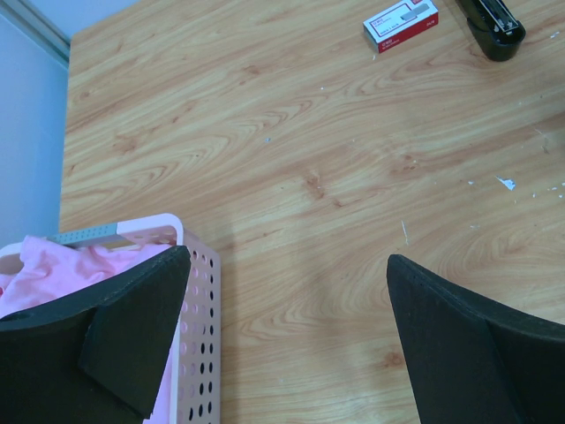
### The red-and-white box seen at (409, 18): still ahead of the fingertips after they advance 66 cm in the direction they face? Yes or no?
No

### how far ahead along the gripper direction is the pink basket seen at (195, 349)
About 0.8 cm

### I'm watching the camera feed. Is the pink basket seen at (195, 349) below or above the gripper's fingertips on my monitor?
Below

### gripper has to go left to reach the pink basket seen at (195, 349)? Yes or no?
Yes

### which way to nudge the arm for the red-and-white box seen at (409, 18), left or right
Right

